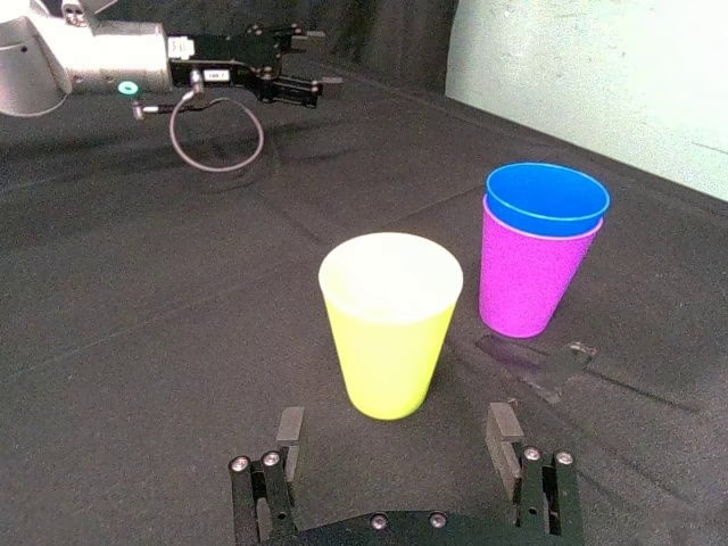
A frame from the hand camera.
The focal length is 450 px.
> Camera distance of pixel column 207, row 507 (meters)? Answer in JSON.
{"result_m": 0.199}
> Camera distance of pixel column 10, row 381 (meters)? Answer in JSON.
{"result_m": 0.252}
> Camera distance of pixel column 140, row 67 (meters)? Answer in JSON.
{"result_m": 0.367}
